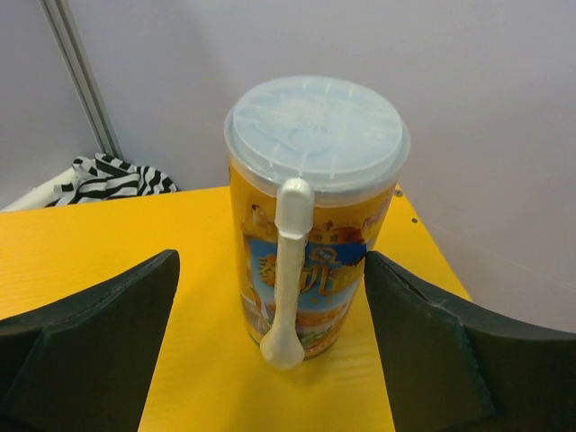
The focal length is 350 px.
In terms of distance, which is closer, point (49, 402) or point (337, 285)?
point (49, 402)

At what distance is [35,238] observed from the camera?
0.258m

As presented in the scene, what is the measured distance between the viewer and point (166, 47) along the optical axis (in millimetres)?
523

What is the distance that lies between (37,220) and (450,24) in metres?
0.381

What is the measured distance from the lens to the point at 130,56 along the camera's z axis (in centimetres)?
58.8

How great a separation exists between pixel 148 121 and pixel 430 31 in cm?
54.3

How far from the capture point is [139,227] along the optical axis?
270mm

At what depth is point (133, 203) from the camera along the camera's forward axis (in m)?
0.286

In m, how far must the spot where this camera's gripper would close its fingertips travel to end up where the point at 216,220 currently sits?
0.139

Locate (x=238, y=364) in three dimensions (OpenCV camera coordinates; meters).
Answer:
(-0.028, 0.088, 0.203)

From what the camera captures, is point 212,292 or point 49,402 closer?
point 49,402

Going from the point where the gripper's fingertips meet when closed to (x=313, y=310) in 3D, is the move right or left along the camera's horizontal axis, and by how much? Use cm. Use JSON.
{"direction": "right", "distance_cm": 1.9}

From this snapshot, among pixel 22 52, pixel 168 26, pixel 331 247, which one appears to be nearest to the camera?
pixel 331 247

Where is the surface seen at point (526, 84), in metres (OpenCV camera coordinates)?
(0.208, -0.111, 0.298)

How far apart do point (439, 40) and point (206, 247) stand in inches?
10.93

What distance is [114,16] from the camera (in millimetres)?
549

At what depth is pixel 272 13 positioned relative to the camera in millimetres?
396

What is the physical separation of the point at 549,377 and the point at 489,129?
13.55 inches

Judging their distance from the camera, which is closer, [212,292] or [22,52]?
[212,292]

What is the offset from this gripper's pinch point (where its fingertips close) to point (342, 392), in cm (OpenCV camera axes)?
(3.8, 8.1, 4.5)

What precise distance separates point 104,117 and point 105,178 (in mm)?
134

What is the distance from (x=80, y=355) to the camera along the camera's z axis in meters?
0.081

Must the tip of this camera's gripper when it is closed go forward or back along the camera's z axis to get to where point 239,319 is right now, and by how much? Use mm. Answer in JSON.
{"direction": "forward", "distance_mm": 73}

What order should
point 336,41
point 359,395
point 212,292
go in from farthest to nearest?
point 336,41
point 212,292
point 359,395

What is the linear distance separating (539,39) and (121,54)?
59.9cm

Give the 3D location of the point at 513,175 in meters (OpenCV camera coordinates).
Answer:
(0.228, -0.039, 0.347)

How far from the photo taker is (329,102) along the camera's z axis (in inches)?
4.99
